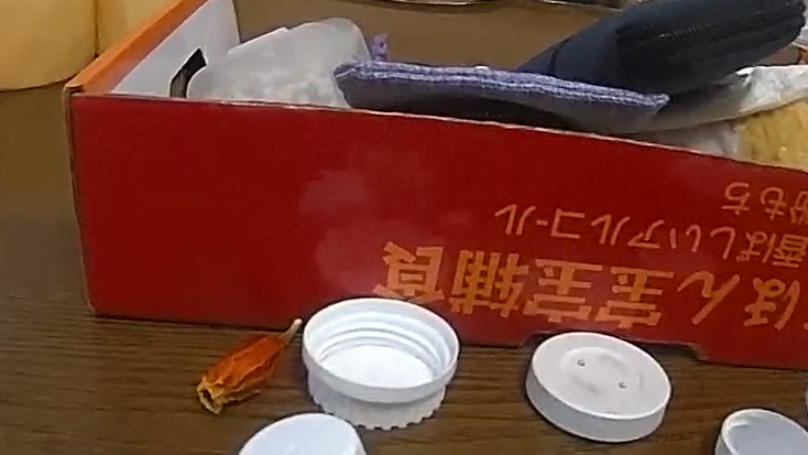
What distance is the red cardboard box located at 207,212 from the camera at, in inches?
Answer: 8.6
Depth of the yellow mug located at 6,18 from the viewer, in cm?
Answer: 40.1
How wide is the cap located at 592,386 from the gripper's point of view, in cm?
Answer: 4.0
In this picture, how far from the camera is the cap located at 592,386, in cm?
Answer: 22.0
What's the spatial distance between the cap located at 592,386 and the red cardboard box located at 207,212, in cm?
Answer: 11.5
